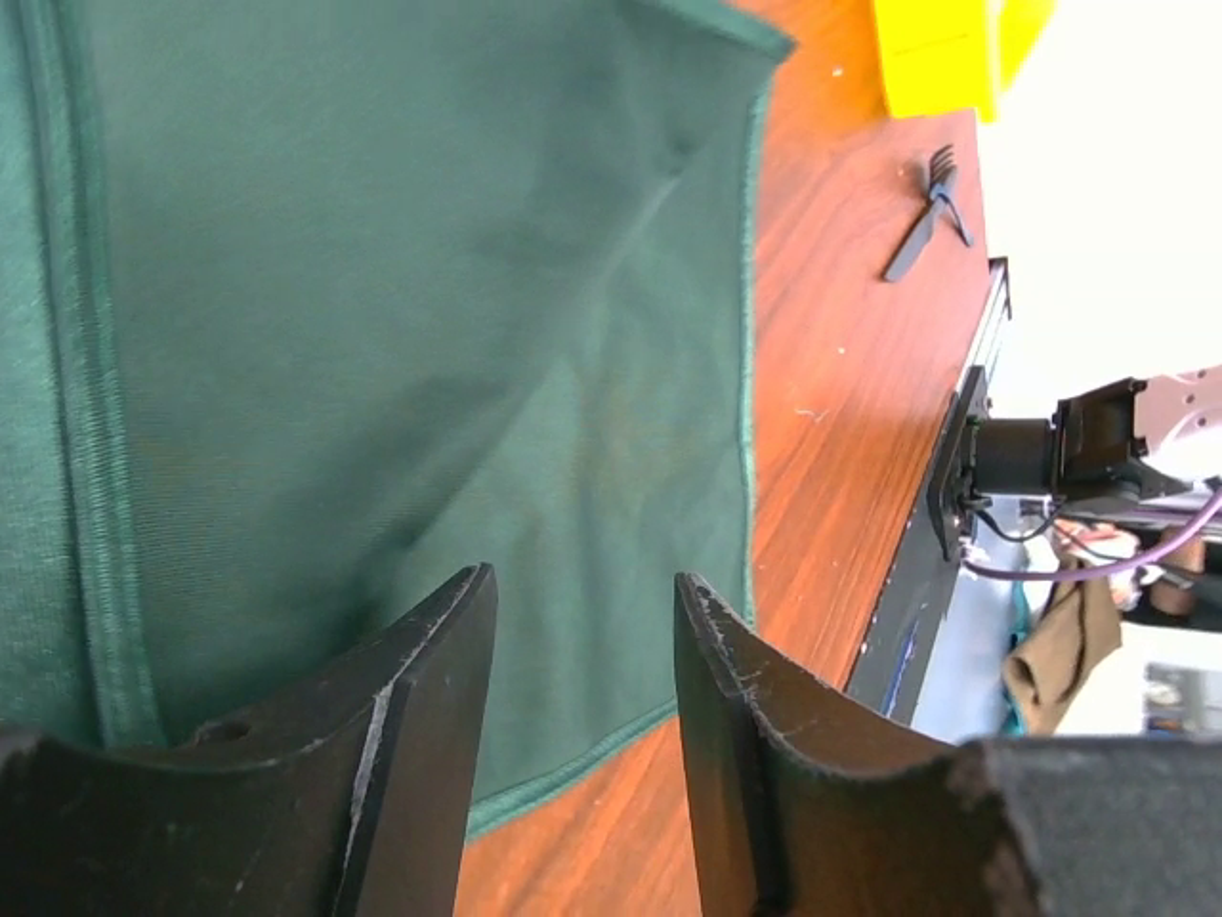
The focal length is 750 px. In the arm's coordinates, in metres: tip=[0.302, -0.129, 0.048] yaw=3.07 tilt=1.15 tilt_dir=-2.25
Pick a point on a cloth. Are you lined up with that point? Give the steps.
Cloth: at (384, 276)
Spot straight below the gripper: (446, 569)
Error right in the picture ~ -0.019 m
Error up in the picture ~ 0.064 m
Picture right, in the arm's axes = (cos(yaw), sin(yaw)) = (cos(3.07), sin(3.07)) = (-0.997, 0.072)
Picture up, in the arm's axes = (-sin(yaw), cos(yaw)) = (-0.072, -0.997)
Move = error right * picture right + error up * picture up = -0.019 * (-0.997, 0.072) + 0.064 * (-0.072, -0.997) = (0.014, -0.065) m
Target = tip + move = (0.302, -0.129) + (0.014, -0.065) = (0.316, -0.194) m
Distance to move = sqrt(0.014**2 + (-0.065)**2) = 0.066 m
Lined up (within 0.02 m)? 0.066 >= 0.02, so no
